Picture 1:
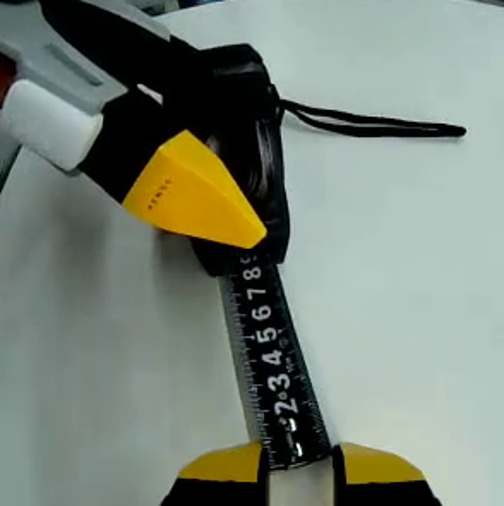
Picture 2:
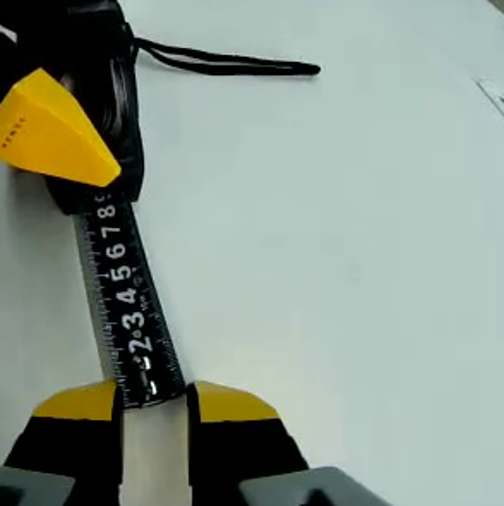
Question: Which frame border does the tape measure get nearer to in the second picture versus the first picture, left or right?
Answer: left

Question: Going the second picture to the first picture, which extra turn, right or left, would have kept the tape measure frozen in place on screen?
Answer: right

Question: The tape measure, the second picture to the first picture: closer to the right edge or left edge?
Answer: right edge

